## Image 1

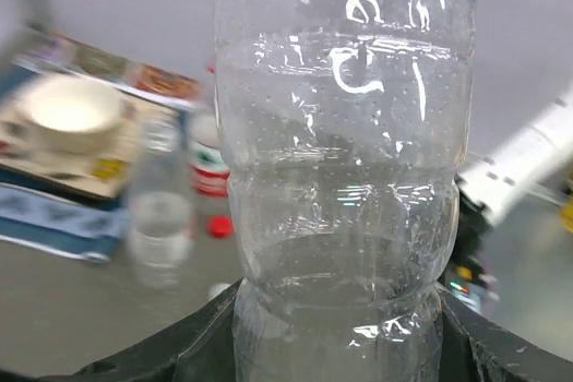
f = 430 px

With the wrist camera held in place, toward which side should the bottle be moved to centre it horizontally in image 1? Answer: right
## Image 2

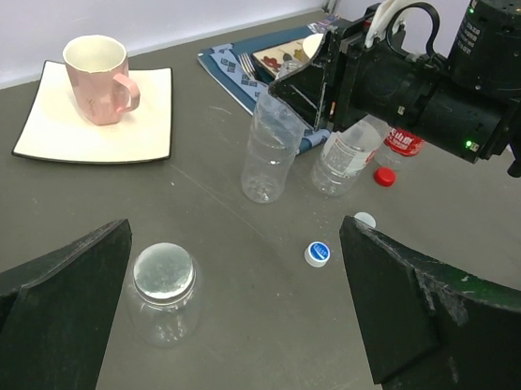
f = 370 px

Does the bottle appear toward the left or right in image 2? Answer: right
